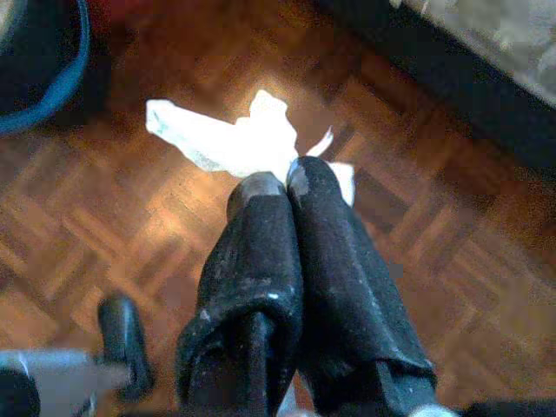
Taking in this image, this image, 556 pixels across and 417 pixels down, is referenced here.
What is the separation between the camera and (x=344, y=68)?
0.662 meters

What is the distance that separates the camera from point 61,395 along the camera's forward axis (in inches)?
14.93

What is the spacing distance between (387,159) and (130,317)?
560mm

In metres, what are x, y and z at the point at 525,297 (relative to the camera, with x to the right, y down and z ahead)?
(0.476, 0.173, 0.664)

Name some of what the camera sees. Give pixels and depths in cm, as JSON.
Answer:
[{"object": "crumpled white tissue", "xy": [239, 139], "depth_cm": 10.2}]

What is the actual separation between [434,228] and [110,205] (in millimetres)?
613

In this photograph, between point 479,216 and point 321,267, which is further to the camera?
point 479,216

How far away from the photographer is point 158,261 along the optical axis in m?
0.651

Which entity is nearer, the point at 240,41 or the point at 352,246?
the point at 352,246

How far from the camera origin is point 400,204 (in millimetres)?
668

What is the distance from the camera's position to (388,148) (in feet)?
2.186

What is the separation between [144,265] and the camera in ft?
2.134

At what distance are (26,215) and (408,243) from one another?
721mm

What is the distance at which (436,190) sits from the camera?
26.23 inches

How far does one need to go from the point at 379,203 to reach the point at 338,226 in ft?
2.075

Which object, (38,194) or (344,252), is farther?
(38,194)

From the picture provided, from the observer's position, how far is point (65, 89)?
50.9cm

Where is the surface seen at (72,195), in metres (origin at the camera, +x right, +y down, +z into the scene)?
(-0.379, -0.020, 0.652)
